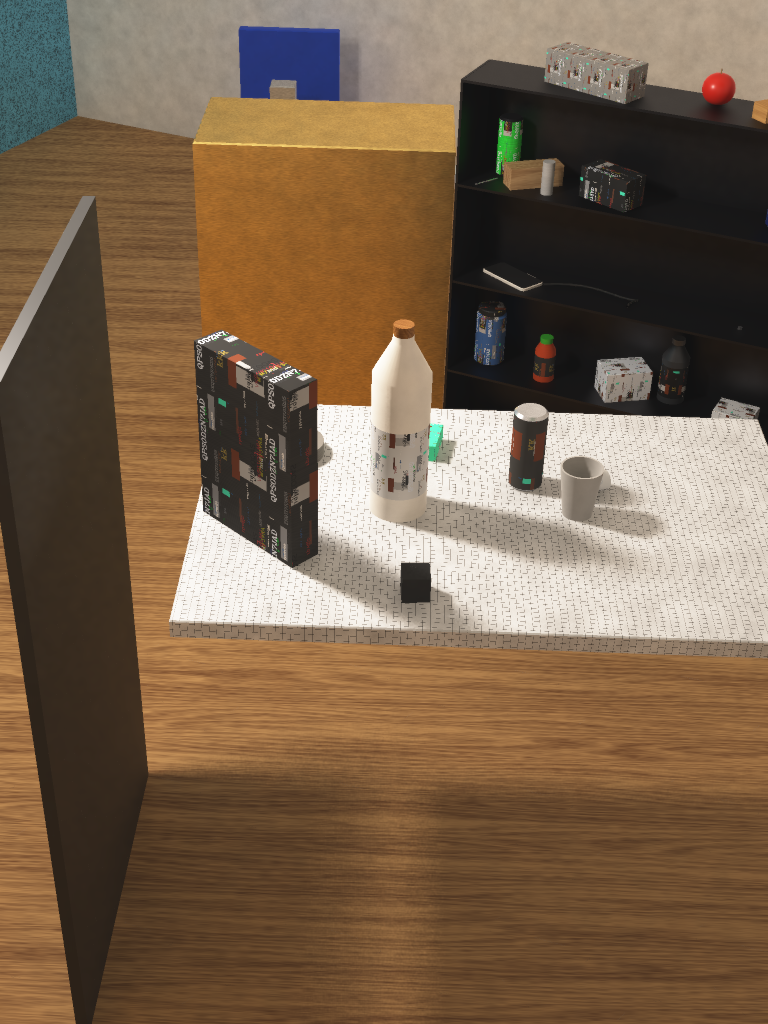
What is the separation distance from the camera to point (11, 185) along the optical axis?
5.66 meters

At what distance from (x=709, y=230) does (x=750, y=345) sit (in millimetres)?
269

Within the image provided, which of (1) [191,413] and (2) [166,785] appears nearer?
(2) [166,785]

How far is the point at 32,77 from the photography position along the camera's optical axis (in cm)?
600.5

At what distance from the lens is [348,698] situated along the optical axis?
126.02 inches

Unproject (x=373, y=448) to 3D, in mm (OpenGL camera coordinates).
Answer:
(-16, 94, -2135)

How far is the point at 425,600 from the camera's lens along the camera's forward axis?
2.01 m

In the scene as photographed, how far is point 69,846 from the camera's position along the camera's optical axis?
7.417ft

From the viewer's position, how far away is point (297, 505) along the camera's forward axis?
2.02 meters

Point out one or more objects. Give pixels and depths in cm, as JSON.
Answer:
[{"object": "box", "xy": [258, 446], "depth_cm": 201.5}, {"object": "bottle", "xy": [400, 429], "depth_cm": 208.9}]

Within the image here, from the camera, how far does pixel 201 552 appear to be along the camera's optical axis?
2103mm

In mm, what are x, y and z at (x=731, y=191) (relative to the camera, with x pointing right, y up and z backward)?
(758, 699, -3137)

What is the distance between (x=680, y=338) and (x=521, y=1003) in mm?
1545

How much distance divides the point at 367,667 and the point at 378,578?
1257 mm

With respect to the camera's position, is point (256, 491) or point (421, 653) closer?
point (256, 491)

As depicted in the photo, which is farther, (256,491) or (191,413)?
(191,413)

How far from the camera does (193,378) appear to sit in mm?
4400

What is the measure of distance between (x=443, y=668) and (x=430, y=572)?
4.321 feet
